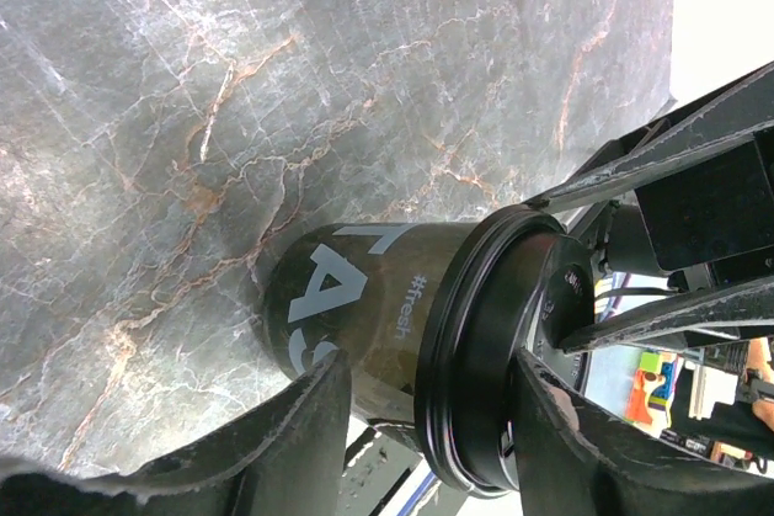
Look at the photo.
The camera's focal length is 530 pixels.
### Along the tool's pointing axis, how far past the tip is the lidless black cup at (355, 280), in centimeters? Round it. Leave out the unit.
3

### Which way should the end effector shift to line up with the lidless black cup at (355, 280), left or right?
left

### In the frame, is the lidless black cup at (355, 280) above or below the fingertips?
above

